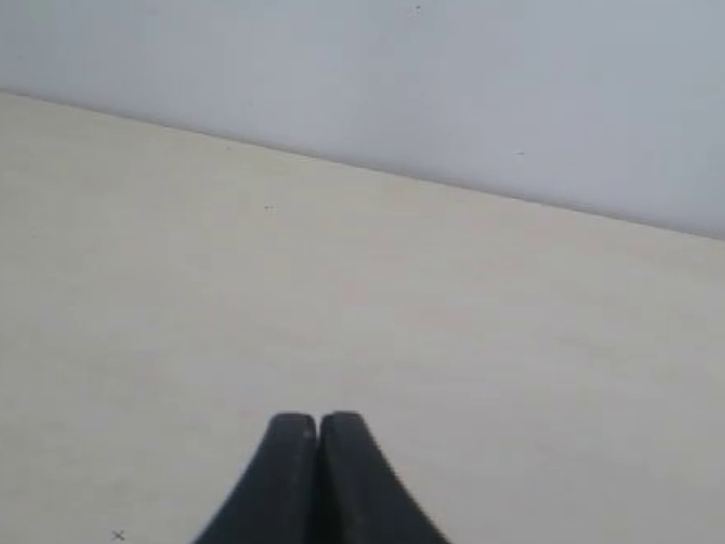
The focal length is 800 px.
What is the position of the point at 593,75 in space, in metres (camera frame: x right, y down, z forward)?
(0.170, -0.145, 0.604)

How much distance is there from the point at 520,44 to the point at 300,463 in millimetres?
555

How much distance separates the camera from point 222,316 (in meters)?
0.62

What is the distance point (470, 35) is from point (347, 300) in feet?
0.74

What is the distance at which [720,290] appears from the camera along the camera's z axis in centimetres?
64.5

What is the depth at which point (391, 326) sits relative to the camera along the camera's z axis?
620 mm

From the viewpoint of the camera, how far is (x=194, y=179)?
73.9 centimetres

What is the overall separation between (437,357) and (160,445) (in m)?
0.21

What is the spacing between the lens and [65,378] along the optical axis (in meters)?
0.59

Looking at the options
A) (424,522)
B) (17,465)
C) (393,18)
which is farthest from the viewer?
(393,18)

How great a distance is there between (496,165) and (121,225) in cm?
33.3

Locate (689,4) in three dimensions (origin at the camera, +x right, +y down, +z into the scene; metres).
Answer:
(0.213, -0.176, 0.539)

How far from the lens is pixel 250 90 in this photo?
74.4 cm

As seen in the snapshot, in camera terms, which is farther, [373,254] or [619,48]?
[373,254]

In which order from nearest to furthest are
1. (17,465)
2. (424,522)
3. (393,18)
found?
(424,522), (17,465), (393,18)

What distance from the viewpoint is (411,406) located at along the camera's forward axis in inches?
22.56

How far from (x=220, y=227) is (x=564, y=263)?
29.1 centimetres

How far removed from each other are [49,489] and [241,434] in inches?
5.15

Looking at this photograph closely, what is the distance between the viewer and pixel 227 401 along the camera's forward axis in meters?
0.57

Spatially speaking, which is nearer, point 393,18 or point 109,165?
point 393,18

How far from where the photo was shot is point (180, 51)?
29.10 inches

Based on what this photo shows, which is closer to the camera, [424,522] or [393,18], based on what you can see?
[424,522]

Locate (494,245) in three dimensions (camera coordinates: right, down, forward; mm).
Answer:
(110, -23, 682)
